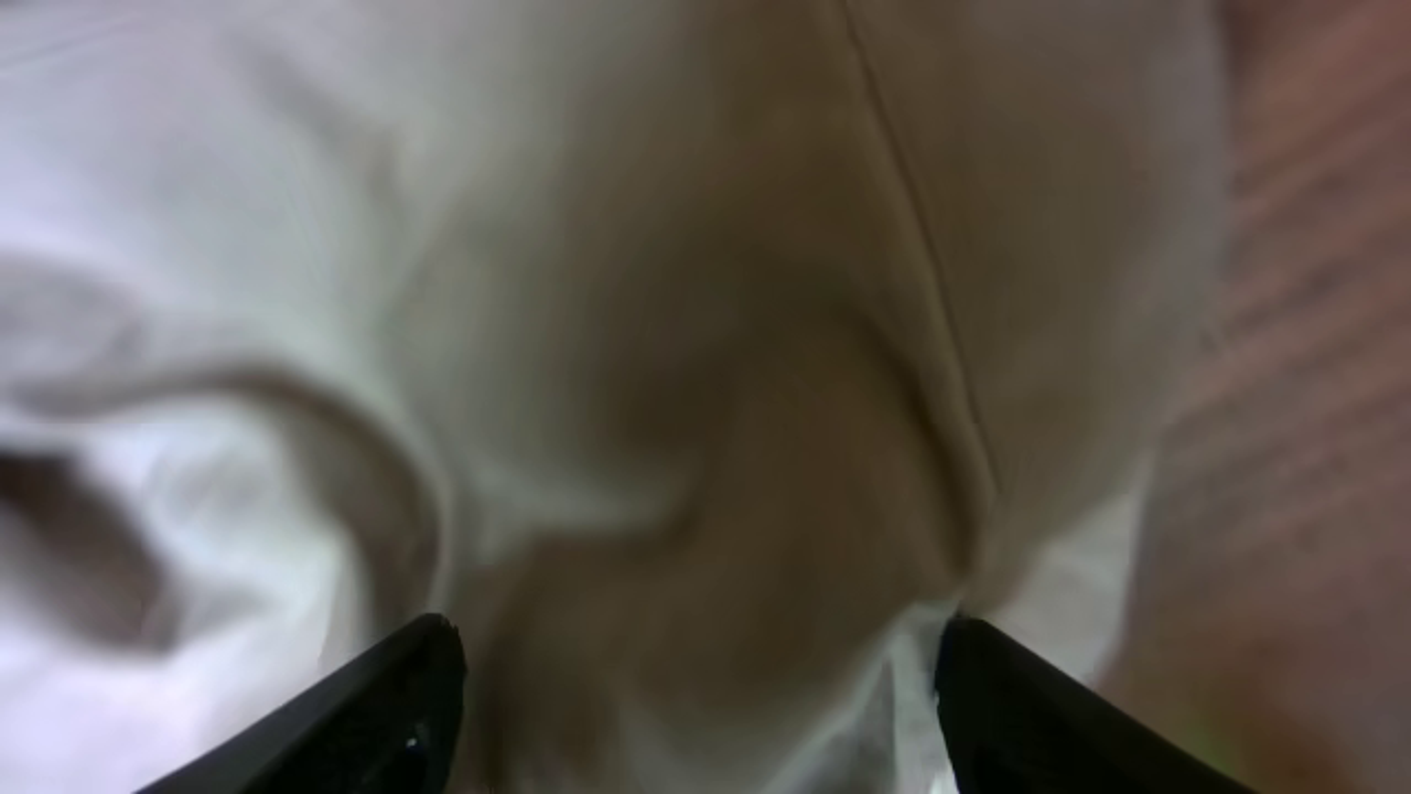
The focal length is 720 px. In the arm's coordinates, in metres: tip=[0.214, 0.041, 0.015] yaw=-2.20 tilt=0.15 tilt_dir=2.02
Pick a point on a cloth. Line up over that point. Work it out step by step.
Cloth: at (614, 327)
Going straight down, the gripper lands at: (708, 537)
Error right in the picture ≈ -0.014 m
Error up in the picture ≈ 0.034 m
Picture right, in the arm's axes = (cos(yaw), sin(yaw)) = (cos(-2.20), sin(-2.20)) = (-0.589, -0.808)
Picture up, in the arm's axes = (-sin(yaw), cos(yaw)) = (0.808, -0.589)
Move = error right · picture right + error up · picture up = -0.014 · (-0.589, -0.808) + 0.034 · (0.808, -0.589) = (0.036, -0.009) m
New position = tip + move = (0.214, 0.041) + (0.036, -0.009) = (0.250, 0.032) m
Length of the move = √(0.036² + (-0.009)²) = 0.037 m
Lined up already (within 0.02 m)? 0.037 ≥ 0.02, so no
